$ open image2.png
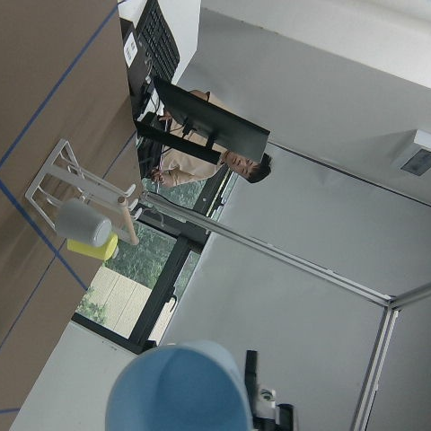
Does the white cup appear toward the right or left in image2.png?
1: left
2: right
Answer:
1
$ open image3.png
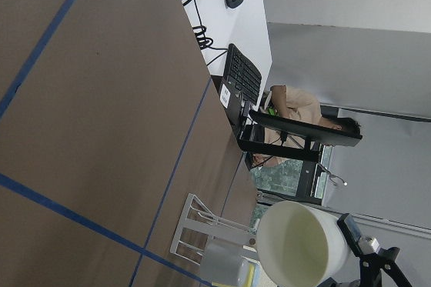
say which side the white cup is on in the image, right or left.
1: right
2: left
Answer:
1
